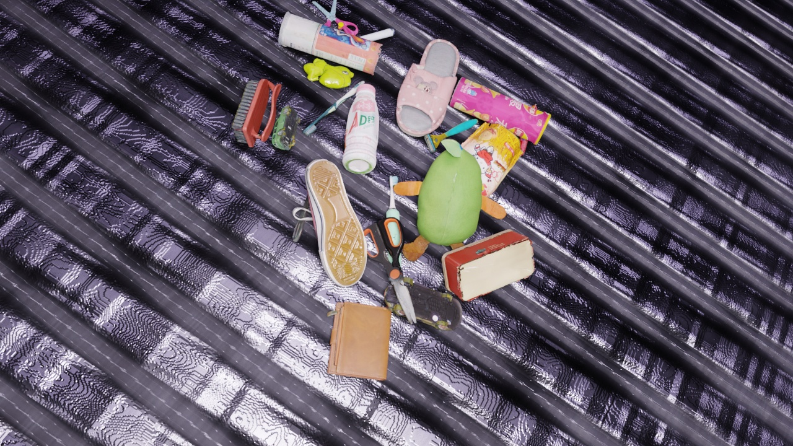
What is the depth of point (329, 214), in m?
1.02
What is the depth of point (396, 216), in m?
1.11
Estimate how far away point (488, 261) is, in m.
1.05
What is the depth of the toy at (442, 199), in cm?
111.6
